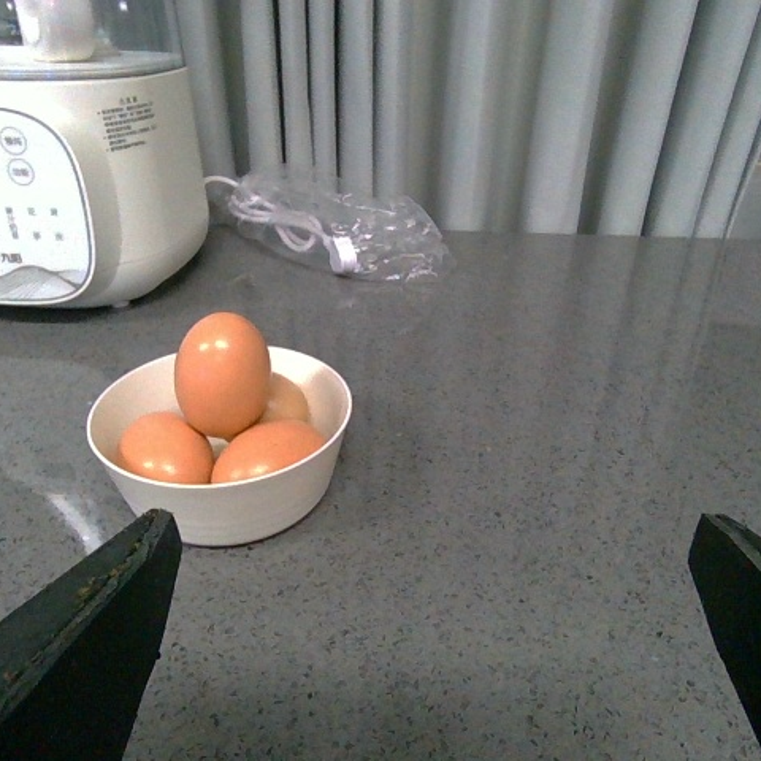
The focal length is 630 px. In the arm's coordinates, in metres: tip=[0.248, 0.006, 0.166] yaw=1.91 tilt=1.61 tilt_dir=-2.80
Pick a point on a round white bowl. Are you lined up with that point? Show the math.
Round white bowl: pixel (221, 500)
Going straight down, the gripper lands: below the picture
Error right in the picture ≈ -0.069 m
Error up in the picture ≈ 0.120 m
Picture right, in the arm's axes = (cos(yaw), sin(yaw)) = (cos(1.91), sin(1.91)) = (-0.333, 0.943)
Picture up, in the arm's axes = (-sin(yaw), cos(yaw)) = (-0.943, -0.333)
Move = error right * picture right + error up * picture up = -0.069 * (-0.333, 0.943) + 0.120 * (-0.943, -0.333) = (-0.090, -0.105) m
New position = tip + move = (0.248, 0.006) + (-0.090, -0.105) = (0.158, -0.099) m
Length of the move = sqrt((-0.090)^2 + (-0.105)^2) = 0.138 m
Lined up (within 0.02 m)? 0.138 >= 0.02, so no
